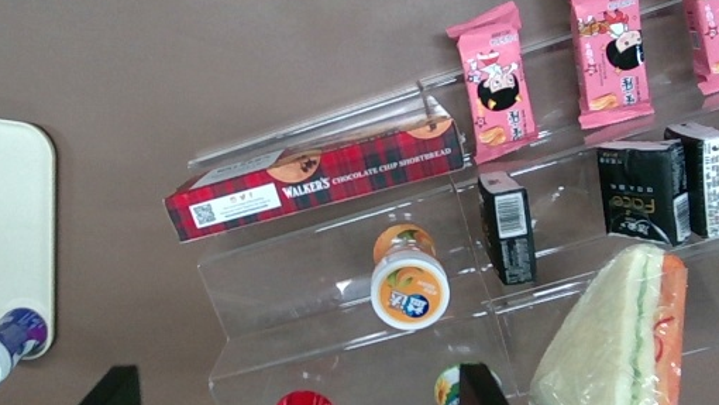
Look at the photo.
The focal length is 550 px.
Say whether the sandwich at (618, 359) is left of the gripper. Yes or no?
no

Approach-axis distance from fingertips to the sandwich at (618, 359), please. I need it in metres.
Approximately 0.168 metres.

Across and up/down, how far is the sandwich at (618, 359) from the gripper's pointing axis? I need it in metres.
Right: 0.180 metres / down: 0.077 metres.

